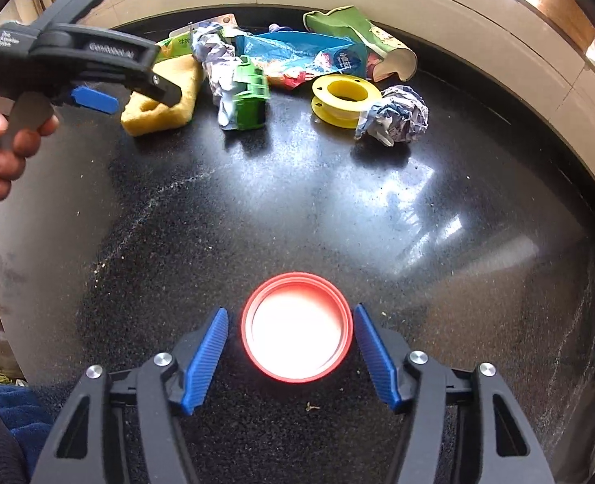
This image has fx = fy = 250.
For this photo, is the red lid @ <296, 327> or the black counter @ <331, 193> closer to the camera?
The red lid.

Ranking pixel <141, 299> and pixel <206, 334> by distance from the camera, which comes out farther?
Pixel <141, 299>.

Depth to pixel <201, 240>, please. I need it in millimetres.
139 millimeters.

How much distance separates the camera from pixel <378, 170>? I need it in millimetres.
161 millimeters.

